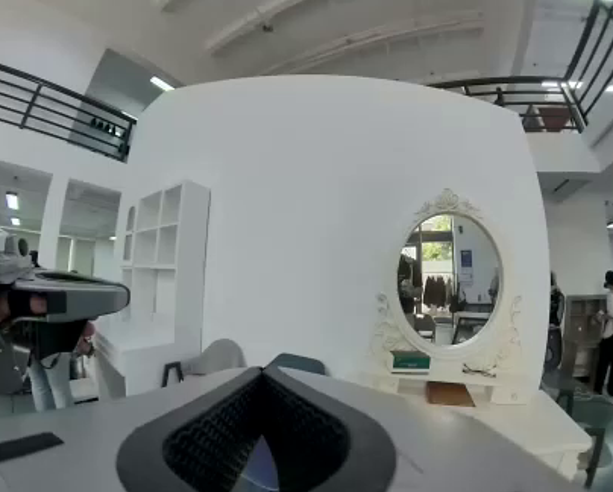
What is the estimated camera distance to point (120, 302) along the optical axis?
6.61 inches

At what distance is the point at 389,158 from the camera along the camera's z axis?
113.9 cm

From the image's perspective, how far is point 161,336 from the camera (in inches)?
51.85

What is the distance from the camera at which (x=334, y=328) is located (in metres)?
1.138

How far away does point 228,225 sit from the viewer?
1527mm

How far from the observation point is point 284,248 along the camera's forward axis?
4.330 ft

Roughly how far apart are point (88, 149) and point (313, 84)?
3316 mm

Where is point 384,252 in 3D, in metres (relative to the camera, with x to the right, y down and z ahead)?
(0.375, 0.032, 1.092)

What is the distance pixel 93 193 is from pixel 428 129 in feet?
13.130

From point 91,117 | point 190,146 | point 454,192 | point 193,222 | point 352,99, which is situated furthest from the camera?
point 91,117

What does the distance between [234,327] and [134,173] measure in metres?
2.472

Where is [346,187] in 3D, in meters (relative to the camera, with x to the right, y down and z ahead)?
(0.218, -0.310, 1.214)

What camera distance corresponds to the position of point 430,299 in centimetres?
98.6

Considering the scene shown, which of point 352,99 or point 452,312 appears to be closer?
point 452,312

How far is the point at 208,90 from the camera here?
191.0cm

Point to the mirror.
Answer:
(454, 278)

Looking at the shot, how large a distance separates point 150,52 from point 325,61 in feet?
11.471

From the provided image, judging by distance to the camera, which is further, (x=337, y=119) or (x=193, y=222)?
(x=193, y=222)
